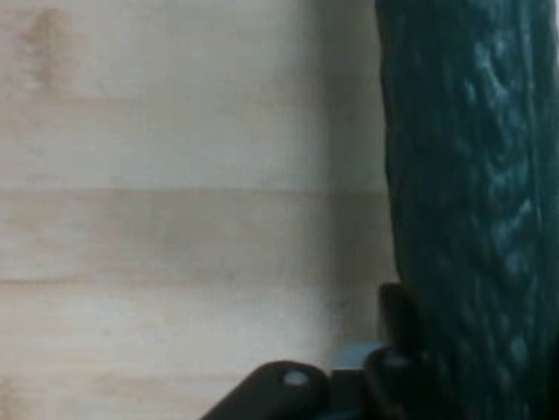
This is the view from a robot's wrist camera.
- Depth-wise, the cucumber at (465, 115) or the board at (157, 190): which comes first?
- the cucumber
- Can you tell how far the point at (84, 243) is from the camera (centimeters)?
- 23.6 centimeters
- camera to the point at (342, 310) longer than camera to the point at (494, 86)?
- yes
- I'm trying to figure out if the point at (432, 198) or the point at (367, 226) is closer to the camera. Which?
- the point at (432, 198)
